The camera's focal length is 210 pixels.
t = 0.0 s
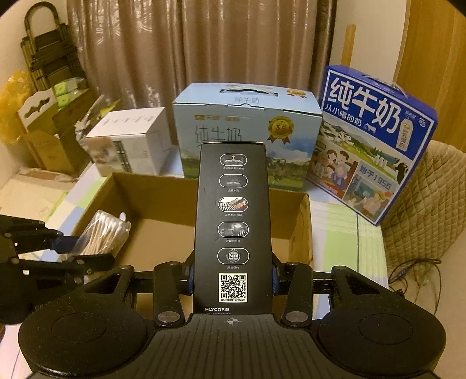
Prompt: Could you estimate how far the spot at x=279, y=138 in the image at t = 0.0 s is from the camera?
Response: ~15.1 inches

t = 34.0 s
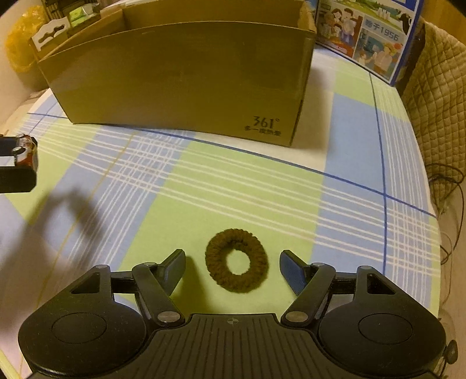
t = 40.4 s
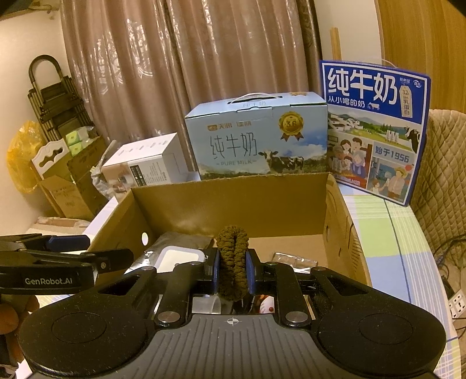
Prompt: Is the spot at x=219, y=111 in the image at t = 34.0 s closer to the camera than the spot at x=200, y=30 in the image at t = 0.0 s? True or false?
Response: true

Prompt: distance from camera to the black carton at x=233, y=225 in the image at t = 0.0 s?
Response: ~4.6 inches

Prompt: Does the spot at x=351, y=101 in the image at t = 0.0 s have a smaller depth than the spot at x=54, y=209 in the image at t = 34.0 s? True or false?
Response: false

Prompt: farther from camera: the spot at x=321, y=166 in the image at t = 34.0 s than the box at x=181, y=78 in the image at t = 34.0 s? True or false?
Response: true

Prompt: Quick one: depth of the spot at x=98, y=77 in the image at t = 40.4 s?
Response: ~49.3 inches

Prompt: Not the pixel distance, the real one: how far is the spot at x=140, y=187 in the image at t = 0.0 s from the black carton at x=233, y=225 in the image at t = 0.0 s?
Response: ~11.5 inches

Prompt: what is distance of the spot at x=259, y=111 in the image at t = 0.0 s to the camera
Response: ~13.8 inches

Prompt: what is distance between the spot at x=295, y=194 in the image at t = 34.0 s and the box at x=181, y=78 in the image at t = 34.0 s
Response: ~5.9 inches

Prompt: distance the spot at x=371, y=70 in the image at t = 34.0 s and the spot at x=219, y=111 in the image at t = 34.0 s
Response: ~15.0 inches

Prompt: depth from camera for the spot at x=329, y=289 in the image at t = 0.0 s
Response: ~3.2 inches

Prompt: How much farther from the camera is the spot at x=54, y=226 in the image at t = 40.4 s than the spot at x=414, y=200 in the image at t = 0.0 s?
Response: 23.8 inches

